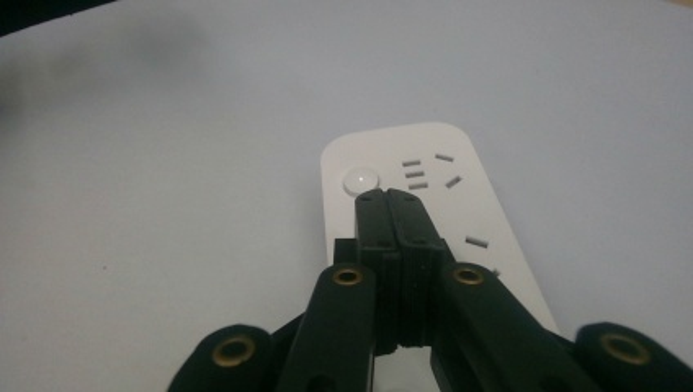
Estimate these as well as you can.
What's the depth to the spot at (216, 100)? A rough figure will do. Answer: About 25 cm.
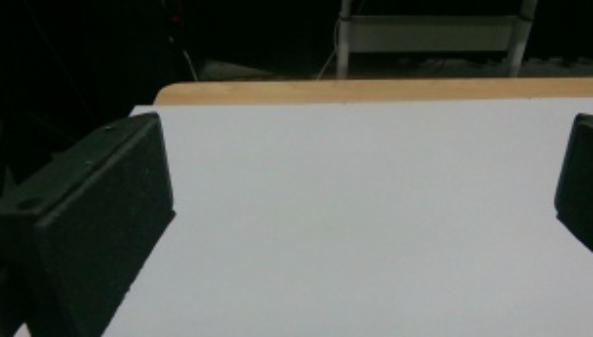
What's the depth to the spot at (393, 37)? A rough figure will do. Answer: About 179 cm.
